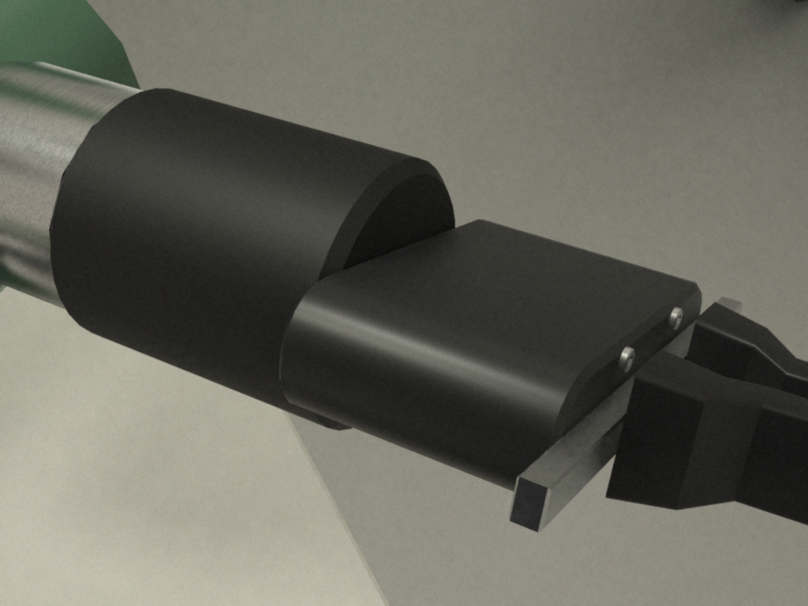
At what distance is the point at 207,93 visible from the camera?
1.846 metres

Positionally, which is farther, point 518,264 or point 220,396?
point 220,396

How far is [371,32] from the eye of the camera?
77.82 inches

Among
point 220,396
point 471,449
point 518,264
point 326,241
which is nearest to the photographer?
point 471,449

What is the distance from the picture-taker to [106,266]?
26.4 cm

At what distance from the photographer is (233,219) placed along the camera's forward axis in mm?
250

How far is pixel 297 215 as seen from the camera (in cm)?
24.5

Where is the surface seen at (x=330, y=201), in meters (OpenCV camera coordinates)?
(-0.015, -0.021, 0.245)

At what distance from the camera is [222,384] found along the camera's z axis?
10.80 inches

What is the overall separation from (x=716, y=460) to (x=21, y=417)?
0.330m

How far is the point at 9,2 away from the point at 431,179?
13.4cm

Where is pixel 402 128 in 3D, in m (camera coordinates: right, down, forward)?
(-0.002, -0.265, 1.777)

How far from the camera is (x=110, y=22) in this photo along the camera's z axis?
78.82 inches

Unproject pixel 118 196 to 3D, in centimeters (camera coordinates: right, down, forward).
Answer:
(-6.4, -2.4, 26.2)

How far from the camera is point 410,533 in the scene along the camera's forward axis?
1.245 metres

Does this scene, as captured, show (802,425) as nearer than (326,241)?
Yes

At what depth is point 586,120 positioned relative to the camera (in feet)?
5.878

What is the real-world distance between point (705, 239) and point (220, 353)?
140.9 centimetres

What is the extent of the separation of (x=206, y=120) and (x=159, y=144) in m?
0.013

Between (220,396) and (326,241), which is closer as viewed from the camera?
(326,241)

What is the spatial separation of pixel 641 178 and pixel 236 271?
58.95 inches

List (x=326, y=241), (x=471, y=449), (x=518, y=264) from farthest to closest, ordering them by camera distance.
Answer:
(x=518, y=264) > (x=326, y=241) > (x=471, y=449)

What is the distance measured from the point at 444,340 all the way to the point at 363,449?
1125 millimetres
